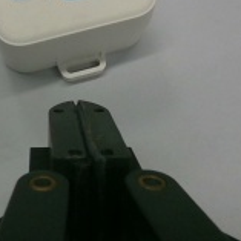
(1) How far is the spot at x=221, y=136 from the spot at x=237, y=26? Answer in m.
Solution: 0.059 m
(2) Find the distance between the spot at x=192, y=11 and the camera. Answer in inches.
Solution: 7.1 in
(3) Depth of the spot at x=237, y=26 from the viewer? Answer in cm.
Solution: 18.1 cm
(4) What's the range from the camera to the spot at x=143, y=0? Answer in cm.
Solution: 14.1 cm
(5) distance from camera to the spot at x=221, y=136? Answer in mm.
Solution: 163 mm
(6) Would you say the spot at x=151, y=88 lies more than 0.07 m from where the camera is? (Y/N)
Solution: Y
